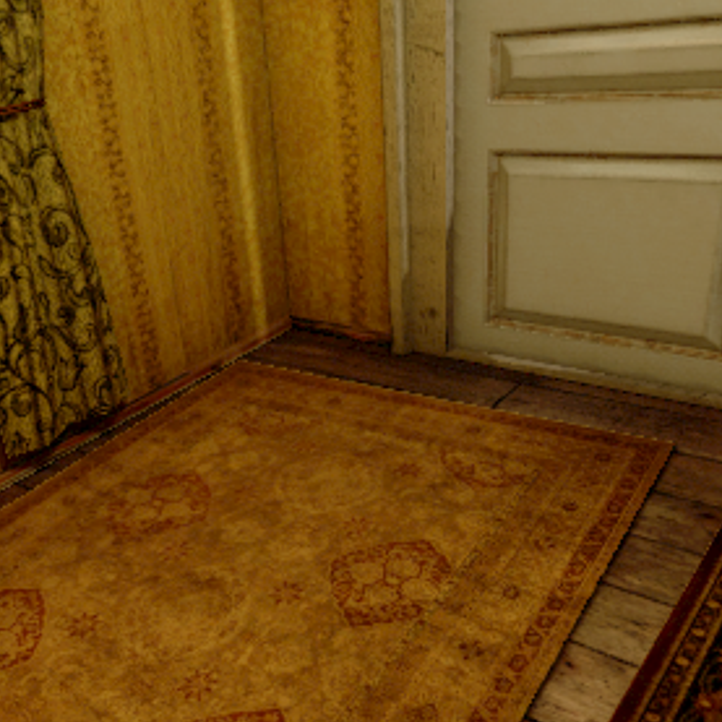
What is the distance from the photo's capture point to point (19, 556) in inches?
87.4

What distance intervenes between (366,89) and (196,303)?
1.00 meters

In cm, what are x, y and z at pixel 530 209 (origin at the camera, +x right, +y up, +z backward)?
(55, 50, -303)

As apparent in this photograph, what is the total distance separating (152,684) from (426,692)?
0.60 metres

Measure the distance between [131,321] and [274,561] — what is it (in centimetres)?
120

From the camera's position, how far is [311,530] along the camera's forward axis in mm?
2301

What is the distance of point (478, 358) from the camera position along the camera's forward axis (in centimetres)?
330

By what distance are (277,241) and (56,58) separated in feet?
4.21

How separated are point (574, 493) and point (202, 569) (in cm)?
106

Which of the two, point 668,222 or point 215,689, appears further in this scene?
point 668,222

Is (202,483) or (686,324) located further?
(686,324)

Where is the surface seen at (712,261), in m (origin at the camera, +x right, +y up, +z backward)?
(1.04, 0.29, -2.78)

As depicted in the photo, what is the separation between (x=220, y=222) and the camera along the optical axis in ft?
10.7

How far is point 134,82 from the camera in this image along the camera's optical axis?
2791 mm

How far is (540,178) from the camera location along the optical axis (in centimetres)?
298

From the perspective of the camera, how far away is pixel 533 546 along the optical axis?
7.25 feet

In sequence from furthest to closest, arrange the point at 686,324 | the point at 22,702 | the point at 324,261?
the point at 324,261, the point at 686,324, the point at 22,702

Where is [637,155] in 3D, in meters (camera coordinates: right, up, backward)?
(0.82, 0.62, -2.80)

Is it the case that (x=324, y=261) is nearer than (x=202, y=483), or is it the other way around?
(x=202, y=483)

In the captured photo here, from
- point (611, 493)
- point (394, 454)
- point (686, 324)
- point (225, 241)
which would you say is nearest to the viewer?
point (611, 493)

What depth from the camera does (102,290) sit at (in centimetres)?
270

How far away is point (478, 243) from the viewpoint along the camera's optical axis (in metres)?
3.19

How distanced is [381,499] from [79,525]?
0.90 metres
